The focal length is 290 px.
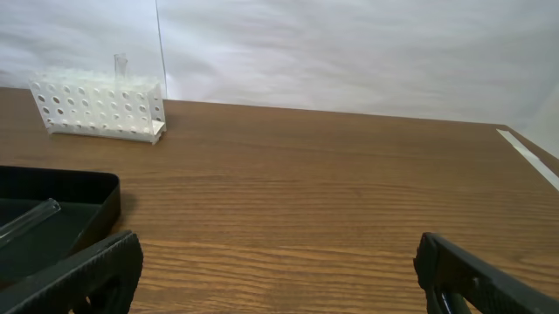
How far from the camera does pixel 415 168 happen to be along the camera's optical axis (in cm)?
47.3

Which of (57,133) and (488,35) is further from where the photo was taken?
(488,35)

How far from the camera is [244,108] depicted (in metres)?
0.61

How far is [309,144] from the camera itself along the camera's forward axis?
1.676ft

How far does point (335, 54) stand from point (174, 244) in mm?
469

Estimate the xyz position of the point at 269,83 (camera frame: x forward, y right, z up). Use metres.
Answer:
(0.602, -0.018, 0.161)

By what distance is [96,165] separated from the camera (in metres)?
0.41

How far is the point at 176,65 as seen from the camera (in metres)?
0.57

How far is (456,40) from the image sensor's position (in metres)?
0.57

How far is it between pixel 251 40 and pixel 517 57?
556 mm

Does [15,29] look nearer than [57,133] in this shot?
No

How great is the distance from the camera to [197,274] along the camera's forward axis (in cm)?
27.3

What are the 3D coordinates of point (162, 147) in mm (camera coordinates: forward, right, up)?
(457, -186, 19)

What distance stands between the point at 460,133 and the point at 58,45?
0.83 m

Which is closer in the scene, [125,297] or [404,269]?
[125,297]

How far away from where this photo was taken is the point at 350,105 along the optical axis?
0.64 meters

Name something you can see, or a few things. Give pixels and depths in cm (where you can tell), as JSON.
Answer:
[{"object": "tray", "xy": [103, 205]}, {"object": "rack", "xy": [99, 108], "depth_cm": 43.9}, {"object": "upright tube", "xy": [119, 63]}]

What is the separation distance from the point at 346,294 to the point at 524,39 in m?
0.65
